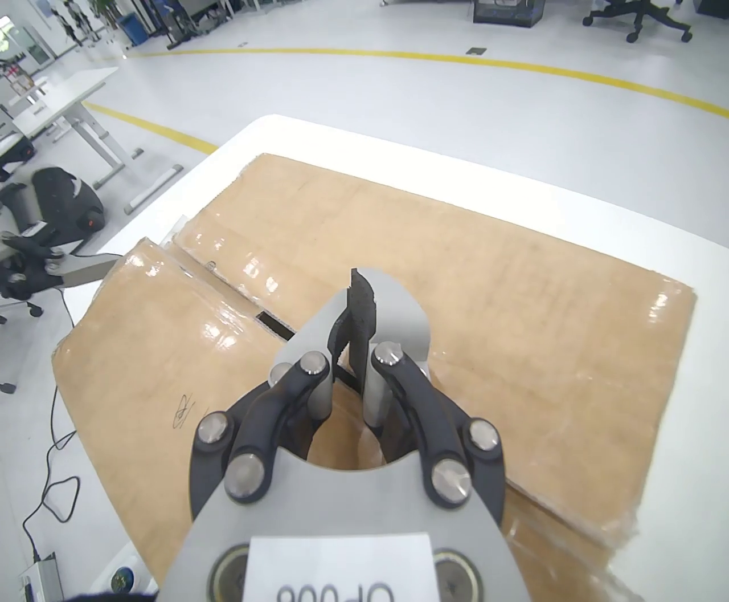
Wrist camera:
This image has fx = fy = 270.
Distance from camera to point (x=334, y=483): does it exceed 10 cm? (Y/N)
N

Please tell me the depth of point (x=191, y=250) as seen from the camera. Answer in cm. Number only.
20.5

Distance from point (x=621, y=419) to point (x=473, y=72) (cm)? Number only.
222.3

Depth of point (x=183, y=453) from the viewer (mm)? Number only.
133

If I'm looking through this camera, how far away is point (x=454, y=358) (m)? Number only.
0.124

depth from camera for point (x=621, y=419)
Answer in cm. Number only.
9.6

